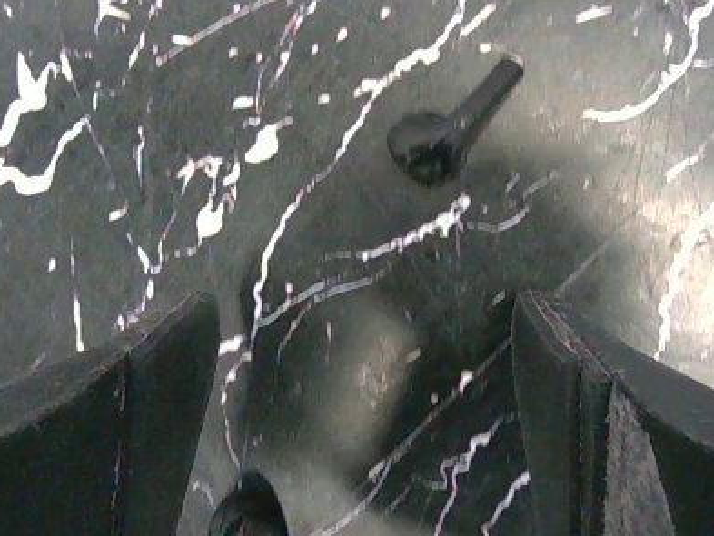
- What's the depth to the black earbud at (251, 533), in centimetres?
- 16.4 cm.
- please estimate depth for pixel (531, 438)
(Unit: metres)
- 0.129 m.
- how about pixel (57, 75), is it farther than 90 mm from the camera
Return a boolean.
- True
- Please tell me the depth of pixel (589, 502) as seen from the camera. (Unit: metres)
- 0.093 m.
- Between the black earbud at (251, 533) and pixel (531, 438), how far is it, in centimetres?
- 7.1 cm.
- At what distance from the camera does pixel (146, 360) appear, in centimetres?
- 10.6 cm.
